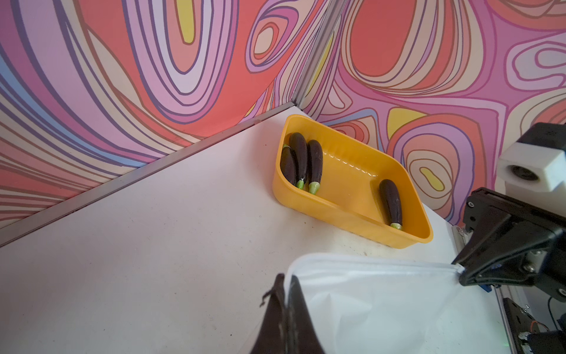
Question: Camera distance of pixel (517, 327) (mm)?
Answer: It's roughly 408 mm from the lens.

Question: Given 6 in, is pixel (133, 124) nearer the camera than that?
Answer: No

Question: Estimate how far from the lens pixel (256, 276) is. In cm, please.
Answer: 29.2 cm, roughly.

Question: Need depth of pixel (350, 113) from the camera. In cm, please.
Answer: Approximately 67.4 cm.

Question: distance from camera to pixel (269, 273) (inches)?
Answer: The camera is 11.9 in from pixel (269, 273).

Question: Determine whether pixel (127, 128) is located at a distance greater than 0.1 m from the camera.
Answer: Yes

